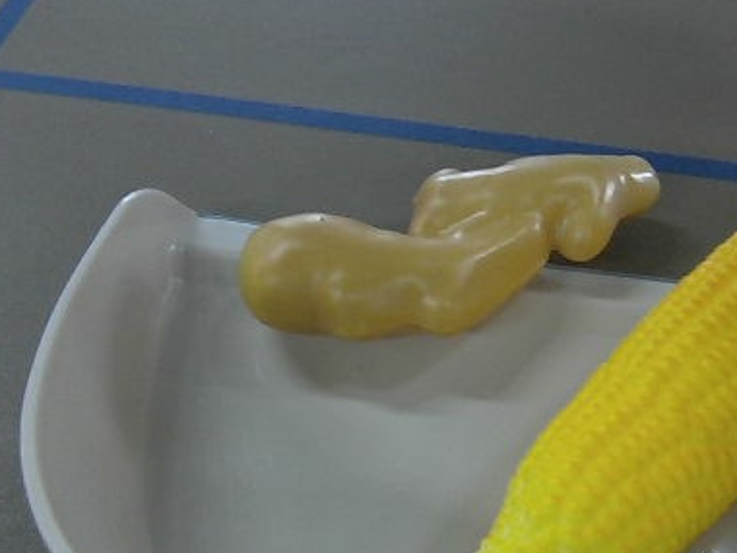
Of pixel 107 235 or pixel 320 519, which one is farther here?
pixel 107 235

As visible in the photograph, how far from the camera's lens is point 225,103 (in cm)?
33.3

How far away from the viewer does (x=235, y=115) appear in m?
0.329

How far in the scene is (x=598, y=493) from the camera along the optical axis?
0.188 meters

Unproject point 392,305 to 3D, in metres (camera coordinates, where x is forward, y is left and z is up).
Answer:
(0.241, -0.007, -0.008)

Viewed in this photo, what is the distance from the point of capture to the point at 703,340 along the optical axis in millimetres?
206

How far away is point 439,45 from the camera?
1.167 feet

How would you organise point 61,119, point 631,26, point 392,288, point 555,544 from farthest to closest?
point 631,26
point 61,119
point 392,288
point 555,544

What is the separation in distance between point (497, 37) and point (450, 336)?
151 millimetres

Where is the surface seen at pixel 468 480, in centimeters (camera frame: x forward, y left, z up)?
(23.1, -2.6, -5.3)

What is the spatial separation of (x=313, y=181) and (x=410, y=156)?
35 millimetres

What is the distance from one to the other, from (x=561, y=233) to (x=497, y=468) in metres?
0.073

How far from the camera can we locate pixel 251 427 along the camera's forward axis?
0.798 feet

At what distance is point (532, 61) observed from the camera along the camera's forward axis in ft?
1.147

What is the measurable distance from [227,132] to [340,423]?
0.126 metres

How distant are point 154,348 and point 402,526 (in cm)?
8.9

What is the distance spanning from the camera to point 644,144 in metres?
0.318

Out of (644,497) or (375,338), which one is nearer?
(644,497)

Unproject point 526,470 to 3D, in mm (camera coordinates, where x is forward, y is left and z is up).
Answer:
(202, -36, -44)

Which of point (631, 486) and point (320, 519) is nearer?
point (631, 486)

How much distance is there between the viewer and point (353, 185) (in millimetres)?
304

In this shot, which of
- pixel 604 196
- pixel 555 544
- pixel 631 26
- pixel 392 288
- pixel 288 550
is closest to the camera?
pixel 555 544

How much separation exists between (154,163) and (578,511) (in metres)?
0.193
